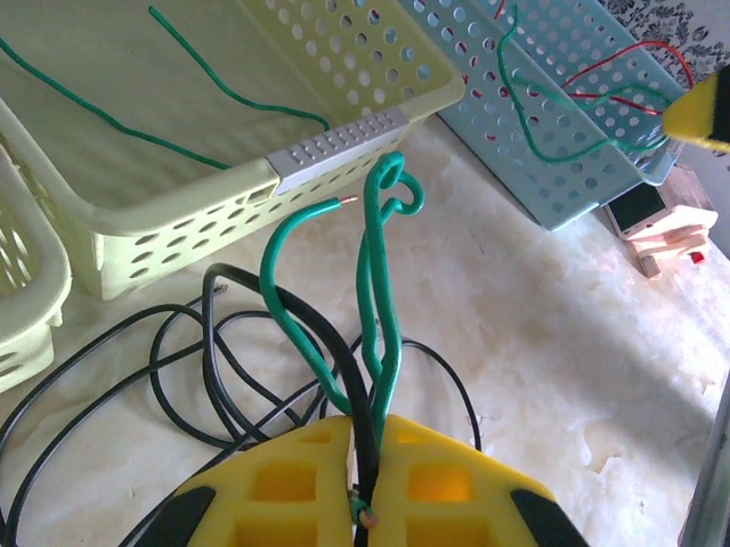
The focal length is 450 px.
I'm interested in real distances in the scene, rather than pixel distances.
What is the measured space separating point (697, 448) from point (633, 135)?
29.8cm

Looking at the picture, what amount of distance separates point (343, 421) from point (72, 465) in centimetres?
13.2

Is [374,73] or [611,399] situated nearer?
[374,73]

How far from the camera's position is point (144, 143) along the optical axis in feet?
0.759

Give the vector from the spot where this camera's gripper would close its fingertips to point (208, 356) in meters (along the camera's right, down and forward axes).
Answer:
(-0.063, -0.001, 0.093)

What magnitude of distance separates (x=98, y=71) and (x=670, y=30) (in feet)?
1.913

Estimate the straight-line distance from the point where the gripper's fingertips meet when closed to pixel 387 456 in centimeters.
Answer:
2.1

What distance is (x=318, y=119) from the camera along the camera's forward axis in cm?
29.1

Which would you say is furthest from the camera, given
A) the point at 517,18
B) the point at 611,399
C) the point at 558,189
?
the point at 517,18

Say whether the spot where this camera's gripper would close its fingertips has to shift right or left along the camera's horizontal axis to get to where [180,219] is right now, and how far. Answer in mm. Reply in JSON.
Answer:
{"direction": "left", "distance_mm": 54}

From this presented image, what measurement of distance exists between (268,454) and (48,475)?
0.133m

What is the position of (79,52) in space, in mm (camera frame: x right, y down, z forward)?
(-149, -120, 238)

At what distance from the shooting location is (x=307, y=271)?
9.60 inches

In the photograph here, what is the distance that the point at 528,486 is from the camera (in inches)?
2.56

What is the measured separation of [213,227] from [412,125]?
10.5cm

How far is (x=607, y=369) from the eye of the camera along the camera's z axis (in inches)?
12.46

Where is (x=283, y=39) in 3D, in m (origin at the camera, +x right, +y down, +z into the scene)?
(-0.051, -0.164, 0.307)

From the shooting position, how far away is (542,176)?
1.091 ft

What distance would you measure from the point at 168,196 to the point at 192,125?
5.32 inches

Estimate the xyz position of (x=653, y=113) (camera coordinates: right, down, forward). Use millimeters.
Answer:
(265, -147, 398)

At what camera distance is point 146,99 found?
244 mm

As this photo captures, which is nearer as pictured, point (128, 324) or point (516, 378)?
point (128, 324)

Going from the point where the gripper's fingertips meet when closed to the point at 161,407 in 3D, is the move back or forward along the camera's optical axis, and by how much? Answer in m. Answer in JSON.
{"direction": "forward", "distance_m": 0.087}

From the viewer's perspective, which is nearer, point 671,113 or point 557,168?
point 671,113

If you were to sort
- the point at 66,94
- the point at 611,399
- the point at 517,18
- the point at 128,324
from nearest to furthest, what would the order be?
the point at 128,324, the point at 66,94, the point at 611,399, the point at 517,18

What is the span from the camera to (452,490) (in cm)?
7.2

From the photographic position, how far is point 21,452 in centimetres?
15.7
